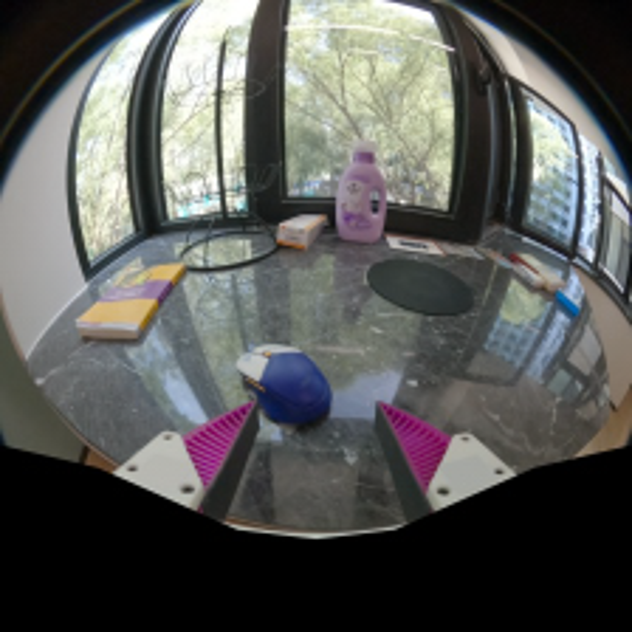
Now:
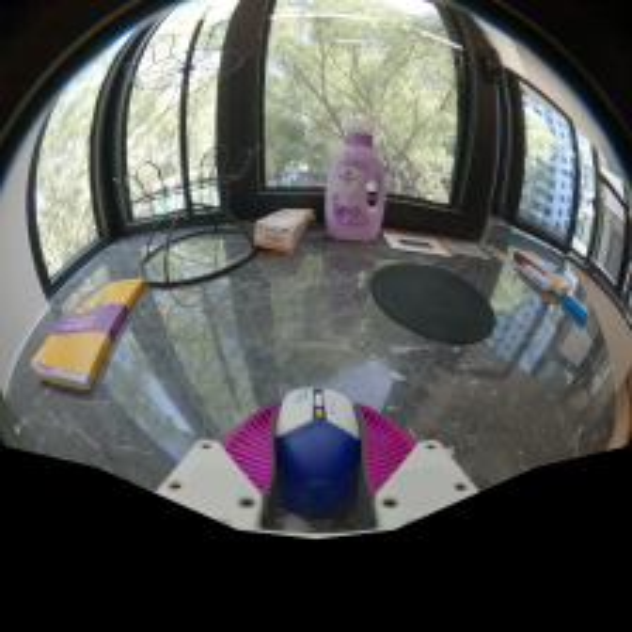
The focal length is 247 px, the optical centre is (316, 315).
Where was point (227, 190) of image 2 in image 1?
[254, 197]
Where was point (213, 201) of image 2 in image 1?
[240, 207]
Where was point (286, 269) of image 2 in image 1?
[302, 262]
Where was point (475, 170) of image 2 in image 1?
[469, 179]
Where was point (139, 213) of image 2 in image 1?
[174, 213]
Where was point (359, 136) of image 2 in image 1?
[363, 155]
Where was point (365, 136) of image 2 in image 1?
[367, 154]
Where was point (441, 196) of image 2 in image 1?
[440, 203]
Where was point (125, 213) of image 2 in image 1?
[160, 212]
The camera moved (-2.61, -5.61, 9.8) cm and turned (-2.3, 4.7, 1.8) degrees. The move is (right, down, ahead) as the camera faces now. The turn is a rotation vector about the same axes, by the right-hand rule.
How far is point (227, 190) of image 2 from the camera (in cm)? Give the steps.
Same point in image 1: (254, 197)
Lens distortion: too large to triangulate
Depth by eye ≈ 53.6 cm
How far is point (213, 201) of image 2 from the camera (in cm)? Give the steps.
Same point in image 1: (240, 207)
Lens distortion: too large to triangulate
Depth by eye ≈ 59.0 cm
